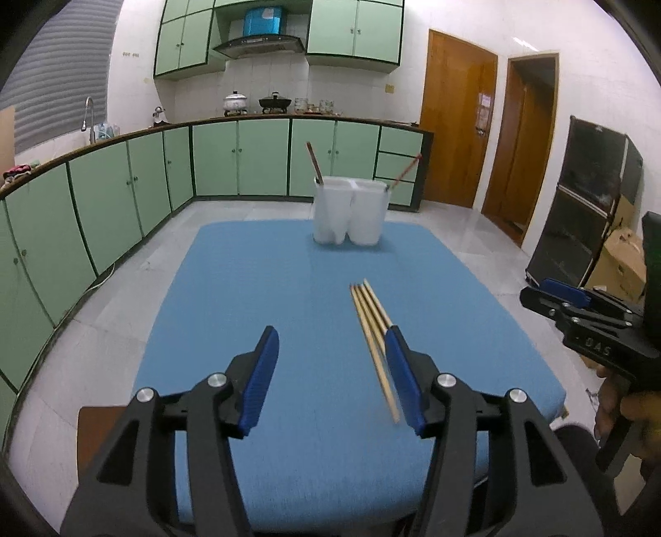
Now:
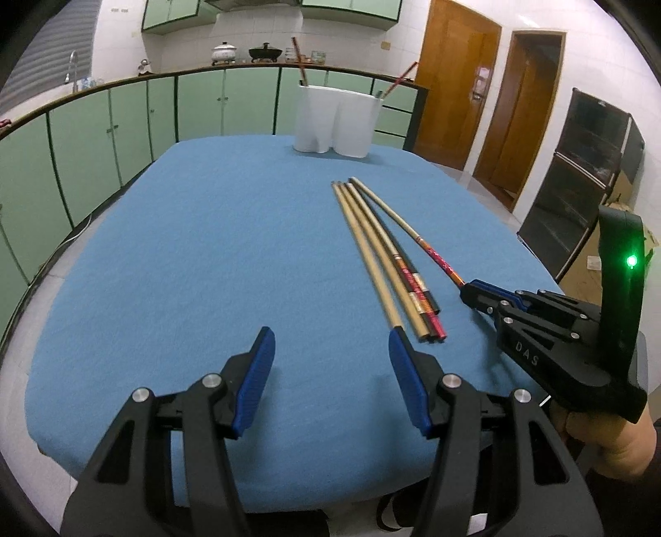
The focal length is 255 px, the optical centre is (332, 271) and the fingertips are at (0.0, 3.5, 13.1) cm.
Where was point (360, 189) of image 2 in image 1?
[373, 296]
